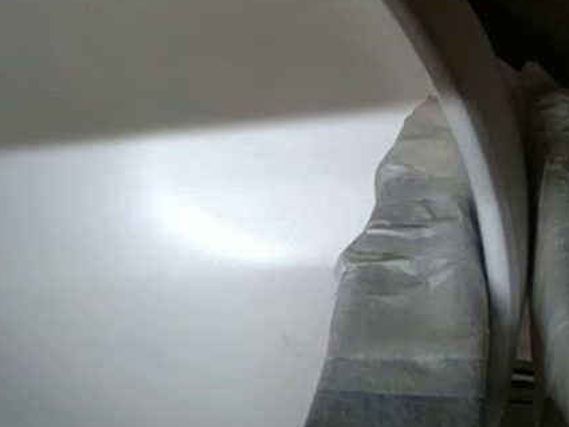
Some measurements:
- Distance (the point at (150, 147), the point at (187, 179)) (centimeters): 1
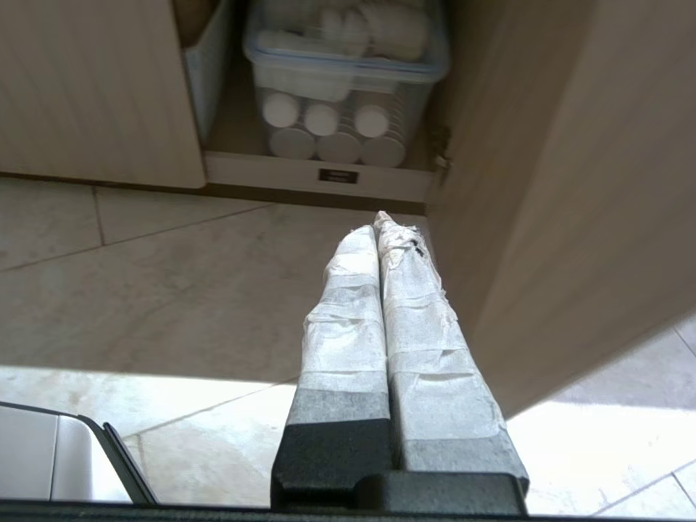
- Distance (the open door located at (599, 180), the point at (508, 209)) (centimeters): 15
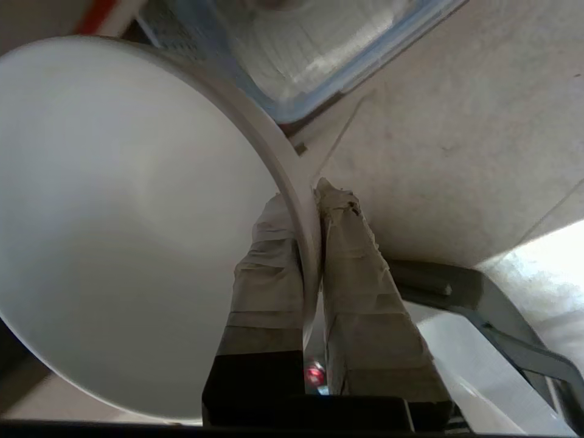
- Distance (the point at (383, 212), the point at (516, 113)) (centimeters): 24
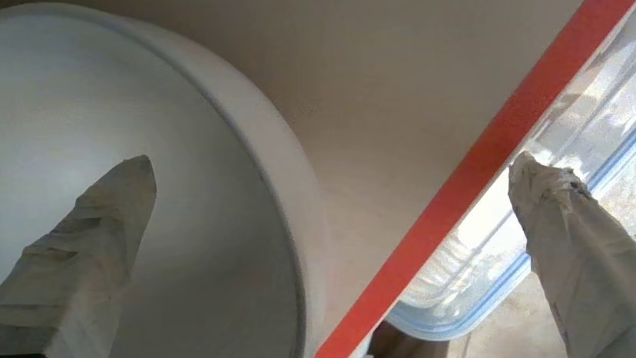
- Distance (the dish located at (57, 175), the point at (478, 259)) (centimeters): 27
